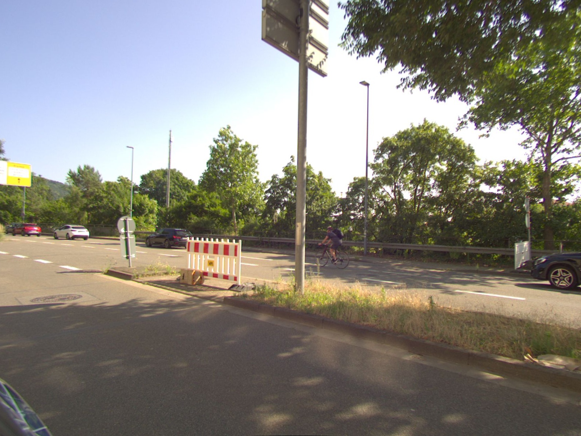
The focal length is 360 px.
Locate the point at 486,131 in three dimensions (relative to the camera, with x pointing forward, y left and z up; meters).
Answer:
(20.97, -11.50, 4.90)

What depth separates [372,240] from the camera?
2163 cm

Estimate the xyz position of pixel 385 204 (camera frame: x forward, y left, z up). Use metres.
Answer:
(23.44, -6.20, 0.84)

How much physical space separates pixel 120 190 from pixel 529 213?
4383 cm

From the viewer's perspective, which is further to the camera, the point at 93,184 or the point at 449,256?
the point at 93,184

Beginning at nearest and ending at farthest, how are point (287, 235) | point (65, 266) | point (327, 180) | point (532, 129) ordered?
point (65, 266) < point (532, 129) < point (287, 235) < point (327, 180)

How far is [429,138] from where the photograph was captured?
19560 mm

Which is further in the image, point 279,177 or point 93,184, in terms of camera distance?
point 93,184

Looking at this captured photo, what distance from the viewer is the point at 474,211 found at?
18.0 metres

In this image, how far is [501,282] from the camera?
418 inches

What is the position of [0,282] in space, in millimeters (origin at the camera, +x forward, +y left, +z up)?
(8934, 7037, -1519)

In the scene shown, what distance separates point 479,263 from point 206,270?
12854 millimetres

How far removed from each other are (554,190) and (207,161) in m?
25.2

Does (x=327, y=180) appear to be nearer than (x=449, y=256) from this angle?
No

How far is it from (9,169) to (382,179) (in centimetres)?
3715

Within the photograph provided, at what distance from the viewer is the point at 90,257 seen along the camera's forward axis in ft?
50.9

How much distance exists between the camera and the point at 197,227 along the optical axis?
34588 millimetres

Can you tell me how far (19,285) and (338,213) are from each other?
63.5ft

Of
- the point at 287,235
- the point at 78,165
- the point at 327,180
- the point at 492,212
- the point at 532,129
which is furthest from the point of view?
the point at 78,165

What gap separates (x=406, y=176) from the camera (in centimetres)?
2510

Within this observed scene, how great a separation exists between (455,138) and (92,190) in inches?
1848

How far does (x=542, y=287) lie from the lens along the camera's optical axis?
9.70 meters

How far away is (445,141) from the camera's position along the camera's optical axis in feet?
68.8
